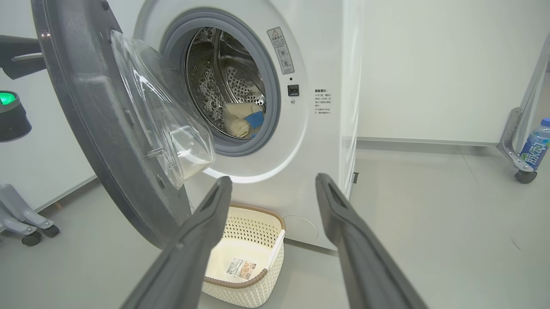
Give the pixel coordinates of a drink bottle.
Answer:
(535, 148)

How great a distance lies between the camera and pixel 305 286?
53.4cm

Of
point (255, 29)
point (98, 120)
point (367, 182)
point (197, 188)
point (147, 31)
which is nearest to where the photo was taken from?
point (98, 120)

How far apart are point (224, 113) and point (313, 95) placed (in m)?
0.368

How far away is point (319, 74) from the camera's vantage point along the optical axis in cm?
36.1

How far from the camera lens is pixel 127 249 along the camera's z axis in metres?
0.733

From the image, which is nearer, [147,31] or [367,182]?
[147,31]

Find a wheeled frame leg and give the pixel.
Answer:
(512, 153)

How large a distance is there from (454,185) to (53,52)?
108.0cm

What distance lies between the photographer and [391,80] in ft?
2.892

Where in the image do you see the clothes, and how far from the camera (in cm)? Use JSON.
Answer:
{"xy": [241, 120], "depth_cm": 64.9}

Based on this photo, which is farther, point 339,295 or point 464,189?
point 464,189

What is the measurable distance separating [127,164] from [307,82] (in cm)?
30.1

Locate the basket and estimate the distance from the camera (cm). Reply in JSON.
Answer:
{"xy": [234, 294], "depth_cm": 44.3}

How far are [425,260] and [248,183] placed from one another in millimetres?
516

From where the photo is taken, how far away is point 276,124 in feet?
1.536

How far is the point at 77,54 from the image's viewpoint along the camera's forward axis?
0.189 meters

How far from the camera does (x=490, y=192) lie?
0.716 m

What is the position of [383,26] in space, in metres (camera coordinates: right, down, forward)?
(0.420, -0.483, 0.798)

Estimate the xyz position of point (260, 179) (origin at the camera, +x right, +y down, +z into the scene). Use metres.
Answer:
(-0.034, 0.070, 0.557)

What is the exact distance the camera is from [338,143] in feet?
1.346
